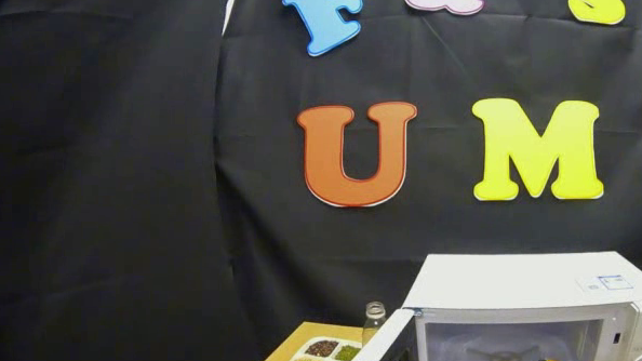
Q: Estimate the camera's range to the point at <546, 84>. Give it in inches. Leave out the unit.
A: 30.1
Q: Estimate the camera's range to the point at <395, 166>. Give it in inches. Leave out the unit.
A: 35.3
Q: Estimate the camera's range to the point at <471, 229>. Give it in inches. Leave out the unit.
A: 32.2
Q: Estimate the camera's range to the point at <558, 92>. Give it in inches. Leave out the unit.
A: 29.6
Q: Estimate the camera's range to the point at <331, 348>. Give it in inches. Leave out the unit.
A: 28.2
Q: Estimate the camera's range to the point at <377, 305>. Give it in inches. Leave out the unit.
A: 20.8
